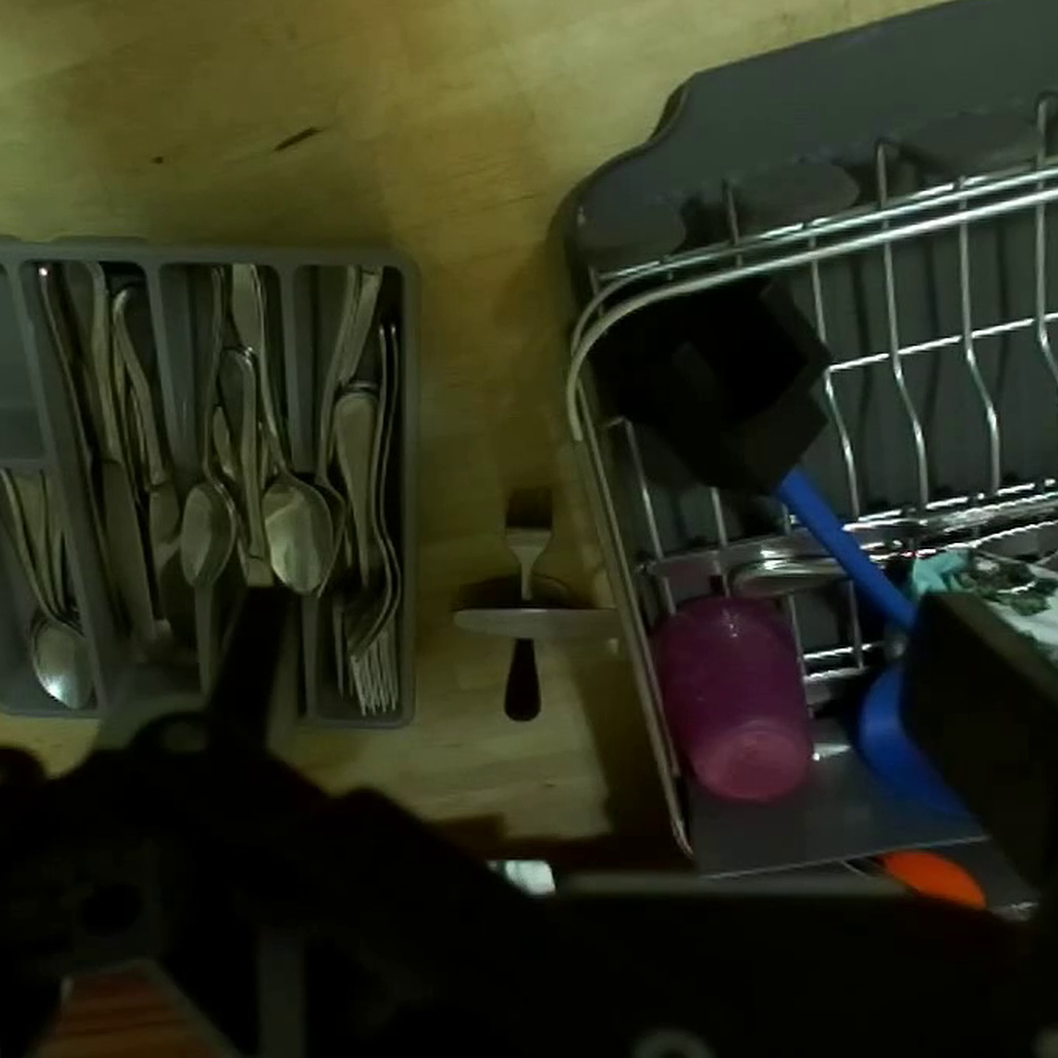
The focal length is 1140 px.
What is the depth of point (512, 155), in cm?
52.0
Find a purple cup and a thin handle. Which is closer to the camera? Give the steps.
Purple cup: at (734, 700), depth ≈ 54.4 cm
Thin handle: at (520, 689), depth ≈ 71.3 cm
Compare the depths: 54.4 < 71.3
Answer: purple cup
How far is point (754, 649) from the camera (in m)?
0.563
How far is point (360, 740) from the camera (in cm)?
75.7
